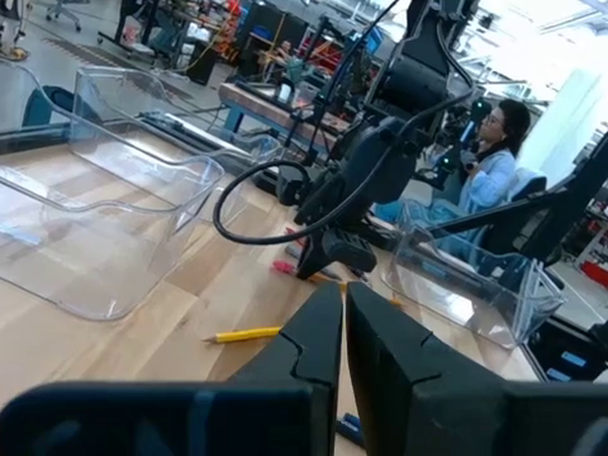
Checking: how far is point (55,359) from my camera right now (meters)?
0.27m
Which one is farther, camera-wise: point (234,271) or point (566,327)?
Point (566,327)
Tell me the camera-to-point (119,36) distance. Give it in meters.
4.94m
